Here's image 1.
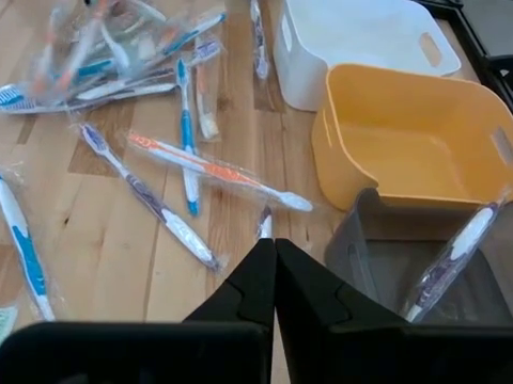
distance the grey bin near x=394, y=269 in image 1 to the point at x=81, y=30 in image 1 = 17.3 in
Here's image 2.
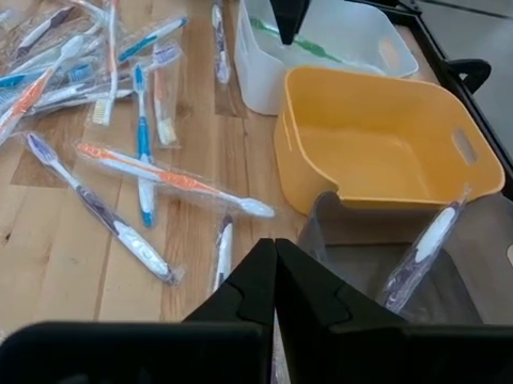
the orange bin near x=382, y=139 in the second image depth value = 17.0 in
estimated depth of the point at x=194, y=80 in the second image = 16.3 in
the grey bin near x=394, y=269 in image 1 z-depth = 13.1 in
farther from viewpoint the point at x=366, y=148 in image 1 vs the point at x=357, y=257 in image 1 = The point at x=366, y=148 in image 1
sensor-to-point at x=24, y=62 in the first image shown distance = 14.5 in
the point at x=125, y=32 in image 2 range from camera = 17.0 in
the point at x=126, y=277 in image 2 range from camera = 10.5 in
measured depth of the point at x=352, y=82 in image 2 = 14.5 in
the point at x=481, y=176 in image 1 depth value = 15.3 in
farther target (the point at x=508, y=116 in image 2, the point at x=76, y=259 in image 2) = The point at x=508, y=116 in image 2
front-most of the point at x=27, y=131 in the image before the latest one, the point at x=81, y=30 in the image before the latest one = The point at x=27, y=131 in the image before the latest one
